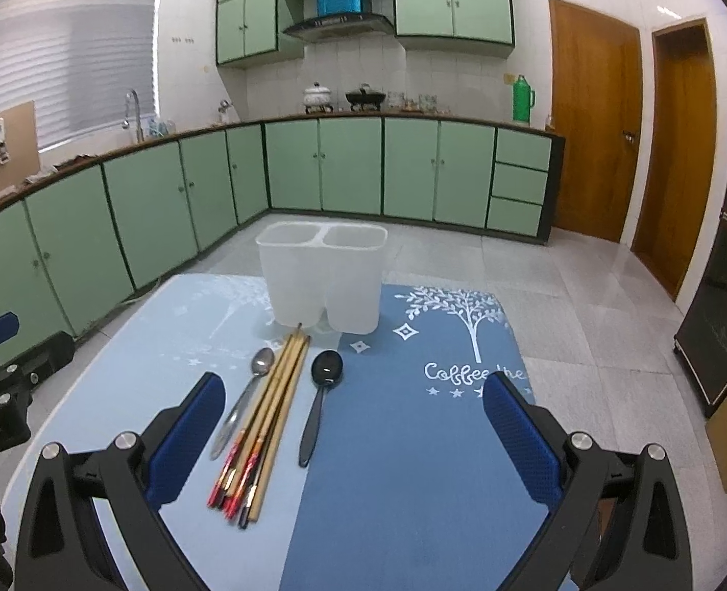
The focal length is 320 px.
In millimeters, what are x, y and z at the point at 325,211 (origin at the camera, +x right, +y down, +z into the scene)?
(-288, -642, 2318)

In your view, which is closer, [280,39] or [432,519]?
[432,519]

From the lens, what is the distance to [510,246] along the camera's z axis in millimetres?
1903

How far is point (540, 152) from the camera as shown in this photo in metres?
1.605

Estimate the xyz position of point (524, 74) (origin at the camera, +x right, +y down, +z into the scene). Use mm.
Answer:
(1264, -1694, 1730)

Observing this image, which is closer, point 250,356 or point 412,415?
point 412,415

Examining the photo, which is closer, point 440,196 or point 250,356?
point 250,356

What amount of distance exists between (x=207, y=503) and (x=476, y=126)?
6.849 ft

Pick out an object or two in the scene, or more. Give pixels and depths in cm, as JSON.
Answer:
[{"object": "black spoon", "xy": [320, 399], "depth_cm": 30.6}, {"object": "white two-compartment holder", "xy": [323, 277], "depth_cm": 36.6}, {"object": "metal spoon", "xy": [246, 399], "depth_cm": 30.7}, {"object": "blue mat", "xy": [405, 466], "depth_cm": 24.8}]

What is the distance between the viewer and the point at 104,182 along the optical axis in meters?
1.005

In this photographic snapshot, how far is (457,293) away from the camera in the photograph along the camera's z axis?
0.483 m

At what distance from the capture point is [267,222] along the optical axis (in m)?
2.266

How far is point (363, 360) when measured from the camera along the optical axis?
1.189 feet

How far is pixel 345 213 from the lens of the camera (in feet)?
7.497

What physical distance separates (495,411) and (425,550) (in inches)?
6.99

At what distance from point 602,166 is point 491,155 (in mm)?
1204

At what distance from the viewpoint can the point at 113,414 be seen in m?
0.261

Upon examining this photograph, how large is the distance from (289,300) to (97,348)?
51.70 inches
